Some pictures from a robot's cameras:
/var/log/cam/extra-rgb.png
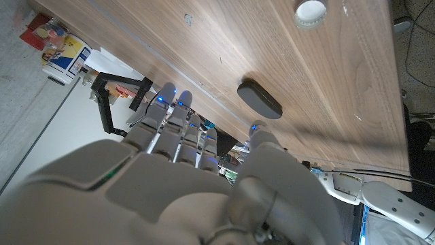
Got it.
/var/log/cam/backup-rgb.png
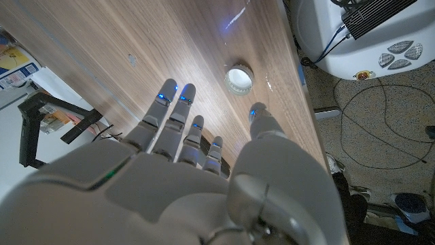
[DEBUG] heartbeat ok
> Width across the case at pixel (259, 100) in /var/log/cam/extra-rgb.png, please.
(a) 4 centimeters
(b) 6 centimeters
b
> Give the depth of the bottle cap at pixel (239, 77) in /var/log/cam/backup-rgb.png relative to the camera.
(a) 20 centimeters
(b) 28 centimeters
a
